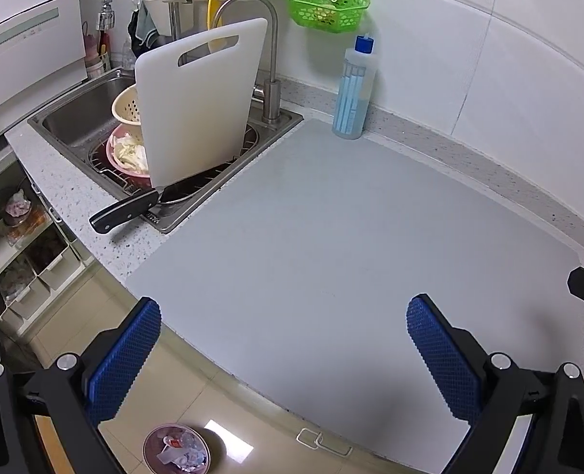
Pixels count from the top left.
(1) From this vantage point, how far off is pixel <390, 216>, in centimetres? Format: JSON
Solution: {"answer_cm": 44.7}
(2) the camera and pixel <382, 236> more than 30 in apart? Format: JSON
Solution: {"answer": false}
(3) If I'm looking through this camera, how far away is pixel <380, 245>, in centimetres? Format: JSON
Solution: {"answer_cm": 41.1}
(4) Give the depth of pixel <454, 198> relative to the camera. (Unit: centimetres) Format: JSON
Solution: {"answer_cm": 49.2}
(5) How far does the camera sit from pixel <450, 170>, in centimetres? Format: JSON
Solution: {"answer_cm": 54.5}
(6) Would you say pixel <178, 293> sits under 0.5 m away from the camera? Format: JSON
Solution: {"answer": true}
